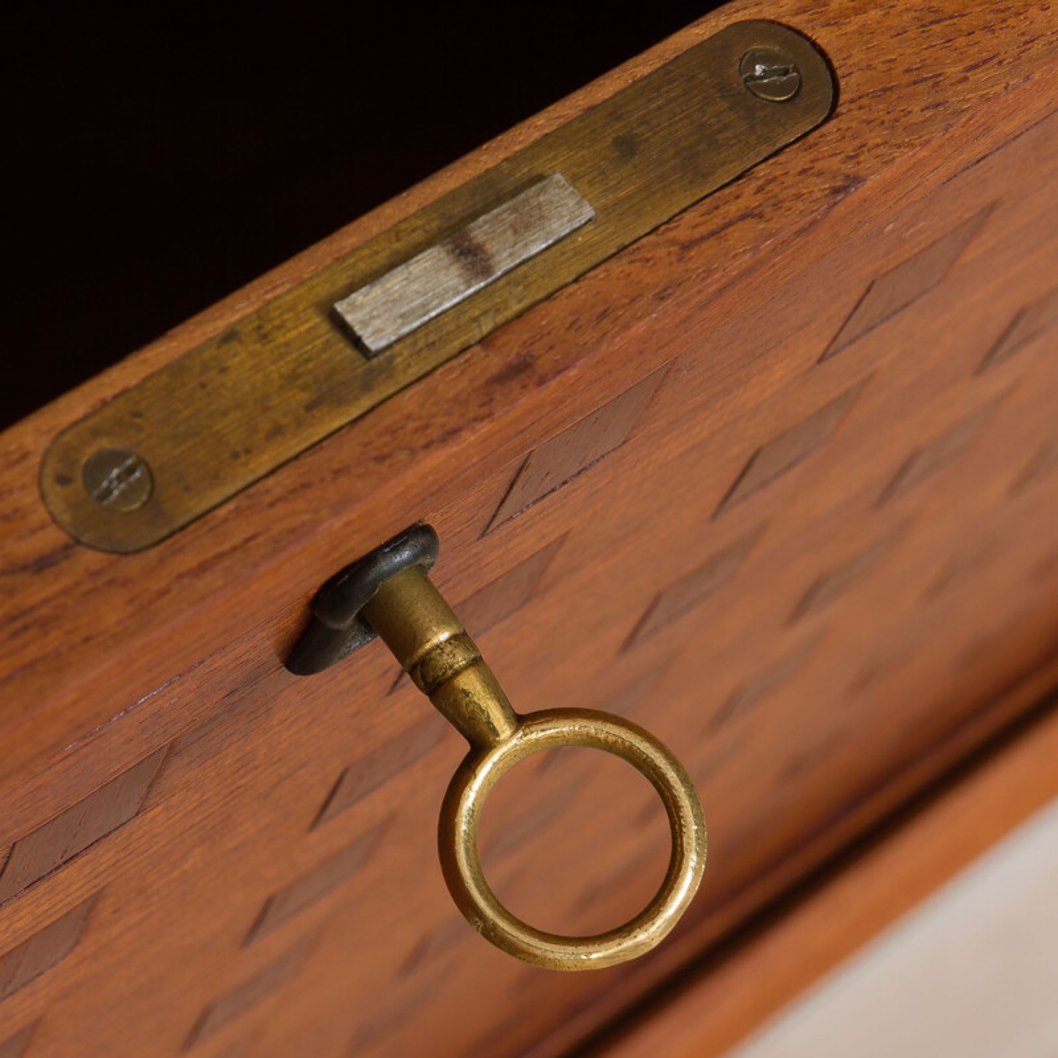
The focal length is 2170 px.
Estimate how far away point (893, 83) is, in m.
0.185
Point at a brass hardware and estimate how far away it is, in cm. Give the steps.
Position in the image: (316, 349)
Edge pixels: (57, 519), (819, 53)
Apparent span = √((819 - 57)² + (519 - 53)²) = 893 px
True span ≈ 7.1 cm
Depth = focal length · true span / apparent span = 2170 · 7.1 / 893 = 17.3 cm
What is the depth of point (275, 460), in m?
0.166
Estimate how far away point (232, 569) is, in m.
0.162
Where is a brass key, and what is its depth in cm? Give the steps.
Position in the image: (497, 747)
Edge pixels: (351, 569), (656, 942)
Apparent span = √((656 - 351)² + (942 - 569)²) = 482 px
True span ≈ 4.0 cm
Depth = focal length · true span / apparent span = 2170 · 4.0 / 482 = 18.0 cm
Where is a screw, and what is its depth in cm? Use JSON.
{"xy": [118, 479], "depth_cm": 16.4}
